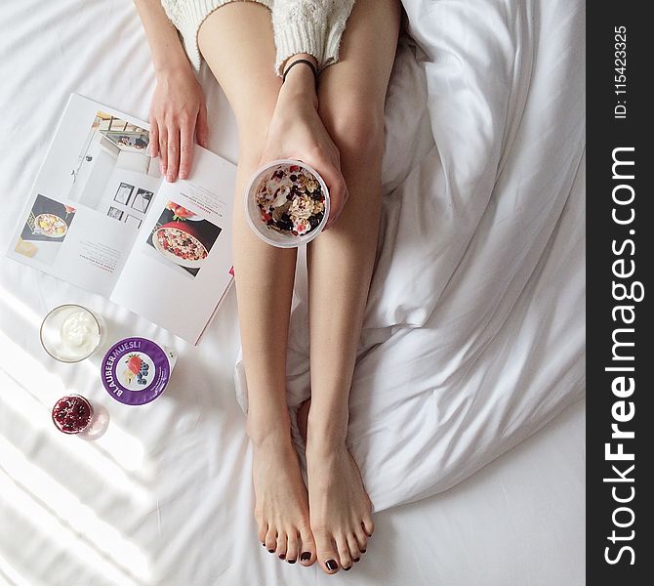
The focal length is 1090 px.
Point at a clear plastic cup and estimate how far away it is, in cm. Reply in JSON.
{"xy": [256, 211], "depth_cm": 125.8}
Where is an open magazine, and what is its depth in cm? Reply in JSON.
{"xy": [130, 221], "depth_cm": 151.8}
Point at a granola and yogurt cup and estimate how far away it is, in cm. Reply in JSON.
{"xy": [287, 203], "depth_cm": 126.3}
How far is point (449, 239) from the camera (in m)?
1.365
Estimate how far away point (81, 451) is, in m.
1.469
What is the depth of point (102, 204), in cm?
151.9
